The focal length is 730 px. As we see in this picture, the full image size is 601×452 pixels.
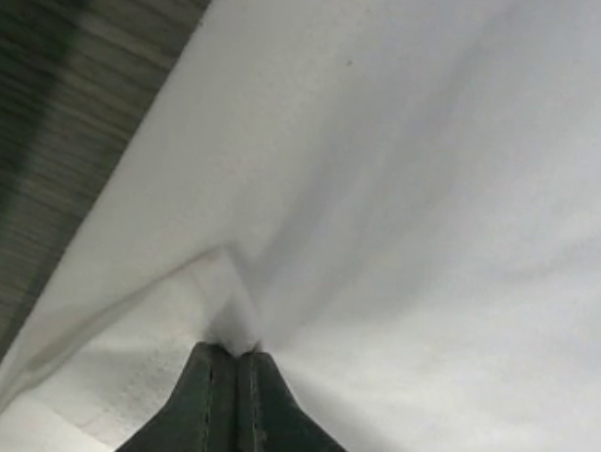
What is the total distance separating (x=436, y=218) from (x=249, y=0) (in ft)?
0.167

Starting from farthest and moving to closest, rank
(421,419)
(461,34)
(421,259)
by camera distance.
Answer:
(421,419)
(421,259)
(461,34)

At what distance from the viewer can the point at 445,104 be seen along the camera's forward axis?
0.120m

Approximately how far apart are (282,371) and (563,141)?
7.4cm

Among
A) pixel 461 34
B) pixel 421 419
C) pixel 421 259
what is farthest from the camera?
pixel 421 419

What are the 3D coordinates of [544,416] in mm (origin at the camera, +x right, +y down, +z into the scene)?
(55, 43, 165)

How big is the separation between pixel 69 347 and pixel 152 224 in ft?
0.135

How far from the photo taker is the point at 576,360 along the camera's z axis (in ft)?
0.505

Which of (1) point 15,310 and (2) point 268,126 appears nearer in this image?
(2) point 268,126

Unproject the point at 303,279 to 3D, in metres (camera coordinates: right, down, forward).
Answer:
(0.000, 0.011, 0.142)

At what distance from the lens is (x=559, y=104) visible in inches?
4.70

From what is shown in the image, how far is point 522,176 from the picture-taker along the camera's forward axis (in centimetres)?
12.7

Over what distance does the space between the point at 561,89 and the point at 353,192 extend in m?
0.037

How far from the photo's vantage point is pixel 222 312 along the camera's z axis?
0.481 feet

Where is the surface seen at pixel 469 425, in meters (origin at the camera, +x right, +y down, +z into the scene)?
(0.039, 0.046, 0.168)

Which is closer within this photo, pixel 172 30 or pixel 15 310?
pixel 172 30

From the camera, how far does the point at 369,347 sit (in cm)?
15.3

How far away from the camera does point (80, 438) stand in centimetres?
17.4

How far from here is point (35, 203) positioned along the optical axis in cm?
13.6

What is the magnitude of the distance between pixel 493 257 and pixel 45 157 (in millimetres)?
85

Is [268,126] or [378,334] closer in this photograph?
[268,126]

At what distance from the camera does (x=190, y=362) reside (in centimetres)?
12.7
